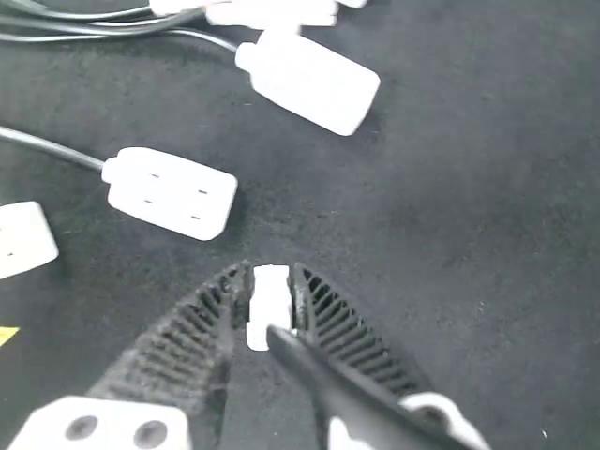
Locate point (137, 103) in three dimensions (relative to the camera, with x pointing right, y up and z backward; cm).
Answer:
(-8.0, 5.6, -19.6)

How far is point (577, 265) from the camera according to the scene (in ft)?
0.692

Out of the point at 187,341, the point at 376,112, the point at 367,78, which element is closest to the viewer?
the point at 187,341

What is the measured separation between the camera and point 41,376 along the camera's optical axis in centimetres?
21.1

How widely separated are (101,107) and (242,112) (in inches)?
2.53

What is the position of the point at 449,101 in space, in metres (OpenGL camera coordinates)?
(0.065, 0.058, -0.198)

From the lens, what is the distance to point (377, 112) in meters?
0.198

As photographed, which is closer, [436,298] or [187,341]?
[187,341]

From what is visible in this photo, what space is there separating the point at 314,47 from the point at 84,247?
141mm

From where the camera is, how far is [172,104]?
0.643 ft

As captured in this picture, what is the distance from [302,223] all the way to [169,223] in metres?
0.061

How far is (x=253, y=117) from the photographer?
0.197 metres

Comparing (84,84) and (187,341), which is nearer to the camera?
(187,341)

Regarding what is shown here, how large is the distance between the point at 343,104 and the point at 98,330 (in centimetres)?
15.9

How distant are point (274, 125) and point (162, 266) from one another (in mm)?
87

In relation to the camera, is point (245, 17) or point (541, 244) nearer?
point (245, 17)

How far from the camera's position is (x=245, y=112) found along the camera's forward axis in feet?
0.646

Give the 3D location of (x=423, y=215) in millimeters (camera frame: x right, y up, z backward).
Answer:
(55, 5, -205)

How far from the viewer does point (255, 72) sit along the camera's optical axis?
17.9cm

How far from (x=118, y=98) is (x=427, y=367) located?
0.650ft

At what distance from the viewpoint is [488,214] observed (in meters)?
0.206

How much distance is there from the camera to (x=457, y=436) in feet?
0.233

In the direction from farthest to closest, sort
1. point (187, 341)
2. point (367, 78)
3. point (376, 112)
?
1. point (376, 112)
2. point (367, 78)
3. point (187, 341)
